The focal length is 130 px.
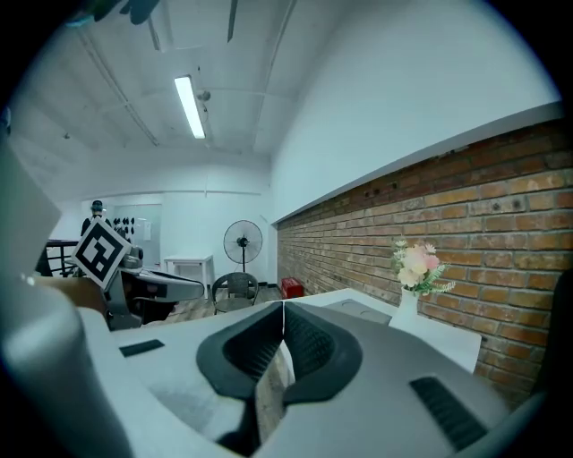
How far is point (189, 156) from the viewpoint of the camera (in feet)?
8.332

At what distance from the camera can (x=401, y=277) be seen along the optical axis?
0.292m

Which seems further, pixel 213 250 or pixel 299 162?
pixel 213 250

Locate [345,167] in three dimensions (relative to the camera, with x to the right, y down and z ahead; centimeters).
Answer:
(34.8, -38.7, 73.3)

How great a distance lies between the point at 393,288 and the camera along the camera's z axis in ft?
1.812

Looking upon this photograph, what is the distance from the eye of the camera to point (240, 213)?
9.304 ft

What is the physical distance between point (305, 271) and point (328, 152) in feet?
4.073

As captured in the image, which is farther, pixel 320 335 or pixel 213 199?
pixel 213 199

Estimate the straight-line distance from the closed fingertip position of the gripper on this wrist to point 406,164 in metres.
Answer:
0.713

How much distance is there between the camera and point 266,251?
2.922m

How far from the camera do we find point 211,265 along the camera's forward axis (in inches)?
101.00

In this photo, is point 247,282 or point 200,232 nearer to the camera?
point 247,282

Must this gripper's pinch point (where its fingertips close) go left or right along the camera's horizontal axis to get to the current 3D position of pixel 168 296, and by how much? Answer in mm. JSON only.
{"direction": "left", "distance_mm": 154}

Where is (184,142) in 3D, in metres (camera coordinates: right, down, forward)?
(-2.417, -2.110, 2.391)

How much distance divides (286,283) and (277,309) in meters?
1.688

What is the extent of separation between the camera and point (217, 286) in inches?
57.26

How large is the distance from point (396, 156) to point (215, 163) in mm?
3375

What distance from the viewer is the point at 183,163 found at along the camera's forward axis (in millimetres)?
2492

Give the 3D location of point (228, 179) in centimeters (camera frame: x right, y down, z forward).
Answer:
(-132.1, -118.6, 279.6)

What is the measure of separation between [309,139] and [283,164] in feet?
3.029

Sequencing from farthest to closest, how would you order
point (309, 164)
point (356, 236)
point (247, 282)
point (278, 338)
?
point (247, 282) → point (309, 164) → point (356, 236) → point (278, 338)

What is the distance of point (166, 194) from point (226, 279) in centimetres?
254.2

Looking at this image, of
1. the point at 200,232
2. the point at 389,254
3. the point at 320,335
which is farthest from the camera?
the point at 200,232

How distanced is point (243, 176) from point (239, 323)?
3.270m

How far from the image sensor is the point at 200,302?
2.074 metres

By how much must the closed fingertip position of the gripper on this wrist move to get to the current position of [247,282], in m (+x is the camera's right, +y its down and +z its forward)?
(-0.479, 0.564, 1.454)

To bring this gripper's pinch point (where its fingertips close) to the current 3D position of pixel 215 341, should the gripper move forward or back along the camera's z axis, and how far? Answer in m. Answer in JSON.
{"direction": "back", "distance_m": 0.056}
